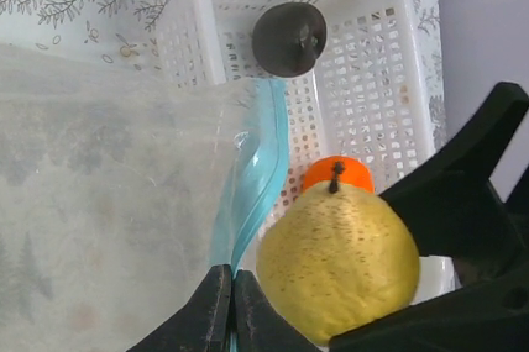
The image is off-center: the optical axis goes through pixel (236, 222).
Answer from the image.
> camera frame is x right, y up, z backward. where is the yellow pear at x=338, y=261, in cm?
(4.1, -1.6, -19.4)
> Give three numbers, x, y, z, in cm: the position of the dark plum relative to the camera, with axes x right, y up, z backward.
(4.4, 15.4, -40.4)
